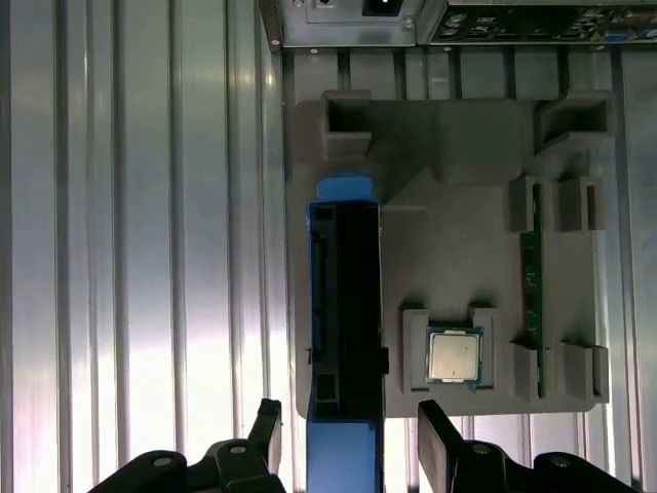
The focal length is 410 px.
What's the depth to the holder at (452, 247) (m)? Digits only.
0.279
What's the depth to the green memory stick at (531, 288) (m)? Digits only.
0.265
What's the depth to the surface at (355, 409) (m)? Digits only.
0.126
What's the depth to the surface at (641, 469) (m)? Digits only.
0.287
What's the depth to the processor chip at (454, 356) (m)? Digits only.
0.264
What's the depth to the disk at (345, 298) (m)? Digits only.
0.127
